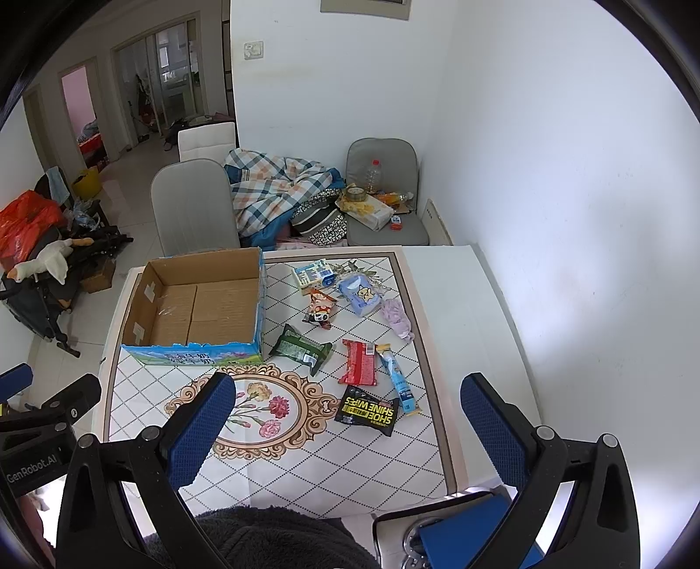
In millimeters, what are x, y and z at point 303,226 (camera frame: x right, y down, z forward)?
(-222, -351, 1293)

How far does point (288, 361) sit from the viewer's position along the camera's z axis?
0.597m

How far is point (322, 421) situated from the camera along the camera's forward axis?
1.718 feet

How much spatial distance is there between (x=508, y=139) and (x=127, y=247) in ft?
8.880

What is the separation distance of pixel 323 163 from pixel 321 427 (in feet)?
4.342

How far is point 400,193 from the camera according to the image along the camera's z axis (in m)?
1.416

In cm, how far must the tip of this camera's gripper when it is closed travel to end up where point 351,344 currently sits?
49.4

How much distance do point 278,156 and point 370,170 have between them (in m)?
0.512

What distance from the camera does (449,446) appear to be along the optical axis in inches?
19.74

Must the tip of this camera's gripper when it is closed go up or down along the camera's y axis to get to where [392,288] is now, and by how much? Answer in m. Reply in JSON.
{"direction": "up", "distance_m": 0.063}

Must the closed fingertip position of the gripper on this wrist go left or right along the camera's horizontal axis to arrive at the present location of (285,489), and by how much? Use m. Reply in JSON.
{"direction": "left", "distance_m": 0.126}

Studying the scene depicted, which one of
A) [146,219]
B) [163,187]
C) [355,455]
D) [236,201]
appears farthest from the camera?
[146,219]

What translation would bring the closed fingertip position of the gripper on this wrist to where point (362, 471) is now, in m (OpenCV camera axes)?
(0.029, 0.317, 0.338)

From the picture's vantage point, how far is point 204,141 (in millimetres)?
1264

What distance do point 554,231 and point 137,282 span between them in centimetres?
123.9

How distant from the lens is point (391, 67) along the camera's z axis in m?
0.956

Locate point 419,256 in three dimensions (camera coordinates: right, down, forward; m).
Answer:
(0.227, -0.132, 0.827)

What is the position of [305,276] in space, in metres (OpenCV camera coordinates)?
(-0.110, -0.054, 0.684)

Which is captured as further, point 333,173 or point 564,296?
point 333,173

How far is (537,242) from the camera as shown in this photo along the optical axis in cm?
60.2

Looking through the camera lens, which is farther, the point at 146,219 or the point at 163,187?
the point at 146,219

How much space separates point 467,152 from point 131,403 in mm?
1405

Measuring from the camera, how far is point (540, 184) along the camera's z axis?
553 millimetres

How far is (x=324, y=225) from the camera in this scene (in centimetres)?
131.4

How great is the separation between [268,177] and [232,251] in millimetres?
810

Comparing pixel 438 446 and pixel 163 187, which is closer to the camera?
pixel 438 446

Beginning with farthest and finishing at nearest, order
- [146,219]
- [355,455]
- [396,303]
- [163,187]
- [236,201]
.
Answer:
1. [146,219]
2. [236,201]
3. [163,187]
4. [396,303]
5. [355,455]
